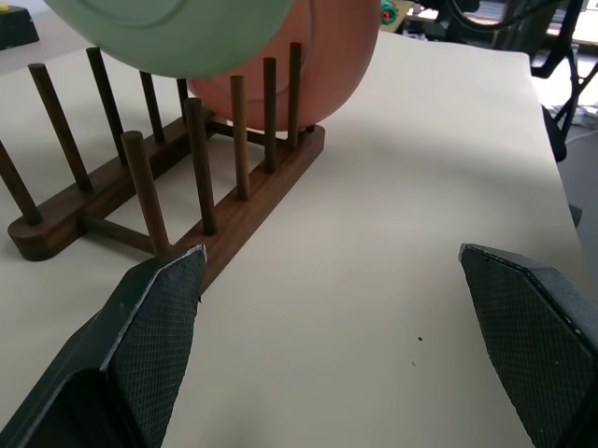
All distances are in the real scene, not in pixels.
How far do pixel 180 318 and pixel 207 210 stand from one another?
13.7 centimetres

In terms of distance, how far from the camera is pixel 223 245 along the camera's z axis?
222mm

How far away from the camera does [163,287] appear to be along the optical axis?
7.5 centimetres

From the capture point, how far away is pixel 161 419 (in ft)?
0.230

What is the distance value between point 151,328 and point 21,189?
0.199 m

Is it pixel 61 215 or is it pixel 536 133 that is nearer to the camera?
pixel 61 215

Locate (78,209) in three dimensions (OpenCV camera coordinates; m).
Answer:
(-0.142, -0.011, 0.236)

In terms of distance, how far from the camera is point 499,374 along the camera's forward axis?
82 mm

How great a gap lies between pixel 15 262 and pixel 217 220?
12.8 centimetres

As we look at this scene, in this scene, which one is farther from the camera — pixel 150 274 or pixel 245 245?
pixel 245 245

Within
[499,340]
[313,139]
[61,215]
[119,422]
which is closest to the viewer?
[119,422]

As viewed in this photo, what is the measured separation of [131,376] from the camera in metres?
0.061

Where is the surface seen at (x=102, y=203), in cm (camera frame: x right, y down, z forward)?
(-13.5, -1.6, 25.2)

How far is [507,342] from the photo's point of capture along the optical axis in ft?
0.258

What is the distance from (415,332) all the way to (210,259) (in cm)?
12.0

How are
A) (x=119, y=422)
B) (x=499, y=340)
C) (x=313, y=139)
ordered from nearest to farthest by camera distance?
1. (x=119, y=422)
2. (x=499, y=340)
3. (x=313, y=139)

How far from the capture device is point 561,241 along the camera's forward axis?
0.868ft

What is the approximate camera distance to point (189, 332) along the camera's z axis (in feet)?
0.289

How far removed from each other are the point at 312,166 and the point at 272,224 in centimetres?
8.4

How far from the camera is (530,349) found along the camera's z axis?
70mm

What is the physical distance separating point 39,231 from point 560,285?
0.253m

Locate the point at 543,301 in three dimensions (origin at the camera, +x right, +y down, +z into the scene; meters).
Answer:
(0.045, 0.014, 0.067)

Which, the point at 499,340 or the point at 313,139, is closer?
the point at 499,340
